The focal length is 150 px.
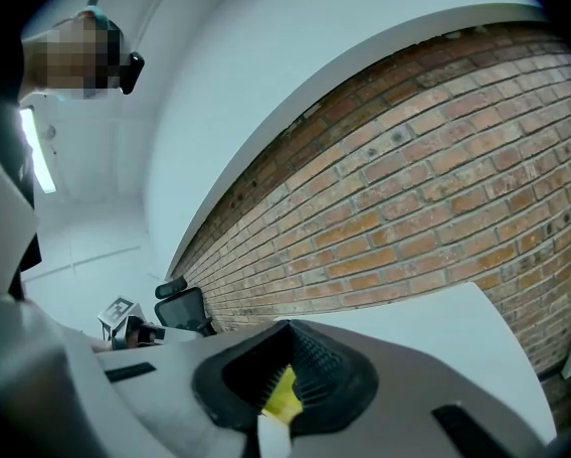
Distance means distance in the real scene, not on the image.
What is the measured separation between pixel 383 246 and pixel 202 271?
126.5 cm

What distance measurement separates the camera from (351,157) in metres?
0.400

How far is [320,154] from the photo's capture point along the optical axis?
45.4cm

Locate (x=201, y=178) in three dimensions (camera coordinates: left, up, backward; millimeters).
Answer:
(392, 239, -653)

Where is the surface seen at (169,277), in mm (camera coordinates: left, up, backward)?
(1769, -696, -1927)

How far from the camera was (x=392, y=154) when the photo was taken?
33.2 cm

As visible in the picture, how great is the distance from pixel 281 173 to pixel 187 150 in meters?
0.607

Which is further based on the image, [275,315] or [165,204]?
[165,204]

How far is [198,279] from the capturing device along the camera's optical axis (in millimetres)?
1243

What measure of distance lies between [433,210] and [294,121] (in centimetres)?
51.7

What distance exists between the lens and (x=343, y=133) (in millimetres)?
400

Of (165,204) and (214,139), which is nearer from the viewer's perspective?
(214,139)

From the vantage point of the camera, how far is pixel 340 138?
40.8 centimetres

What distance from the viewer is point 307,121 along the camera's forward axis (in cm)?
45.9

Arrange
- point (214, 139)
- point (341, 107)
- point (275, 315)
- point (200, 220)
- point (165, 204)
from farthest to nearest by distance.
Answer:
point (165, 204) > point (200, 220) > point (275, 315) > point (214, 139) > point (341, 107)

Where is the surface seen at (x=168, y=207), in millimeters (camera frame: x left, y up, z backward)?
(950, 185, -1073)

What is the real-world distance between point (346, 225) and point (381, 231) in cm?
10.3

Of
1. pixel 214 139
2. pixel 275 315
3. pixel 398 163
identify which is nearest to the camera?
pixel 398 163

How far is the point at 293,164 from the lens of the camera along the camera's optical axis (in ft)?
1.698

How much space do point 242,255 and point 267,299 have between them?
259mm

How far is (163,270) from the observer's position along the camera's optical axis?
1.715m

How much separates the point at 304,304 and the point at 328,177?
48.8 cm
